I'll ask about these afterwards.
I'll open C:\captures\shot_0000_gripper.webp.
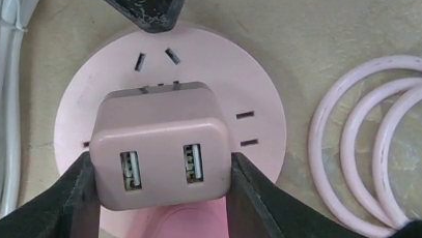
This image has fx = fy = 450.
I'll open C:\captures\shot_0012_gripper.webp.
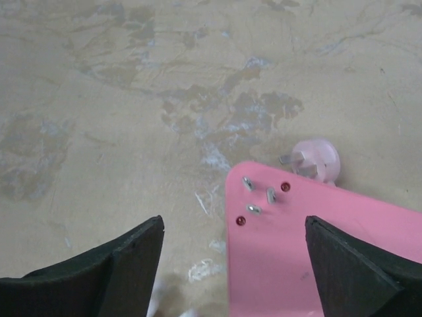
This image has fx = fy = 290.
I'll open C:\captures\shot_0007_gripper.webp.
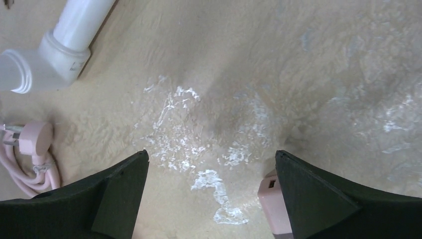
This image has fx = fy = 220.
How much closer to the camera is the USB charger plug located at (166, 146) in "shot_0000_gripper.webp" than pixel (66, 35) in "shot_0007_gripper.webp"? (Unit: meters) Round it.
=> 0.04 metres.
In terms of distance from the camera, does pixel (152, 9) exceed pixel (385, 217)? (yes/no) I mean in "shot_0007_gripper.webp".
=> Yes.
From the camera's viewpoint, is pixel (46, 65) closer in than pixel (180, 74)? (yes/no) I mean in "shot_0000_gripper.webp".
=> No.
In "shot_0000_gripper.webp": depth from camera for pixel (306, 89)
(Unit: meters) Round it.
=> 0.24 metres.
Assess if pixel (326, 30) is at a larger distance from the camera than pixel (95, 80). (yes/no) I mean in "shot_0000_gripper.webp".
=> Yes.
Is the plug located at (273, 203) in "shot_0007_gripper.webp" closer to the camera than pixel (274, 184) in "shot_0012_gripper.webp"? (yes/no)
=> Yes.
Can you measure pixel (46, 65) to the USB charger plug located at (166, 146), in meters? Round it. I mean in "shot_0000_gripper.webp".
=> 0.12 metres.
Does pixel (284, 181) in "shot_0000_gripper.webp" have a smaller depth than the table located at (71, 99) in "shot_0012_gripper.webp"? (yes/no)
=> Yes.
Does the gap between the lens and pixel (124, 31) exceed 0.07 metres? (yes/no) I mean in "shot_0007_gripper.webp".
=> Yes.
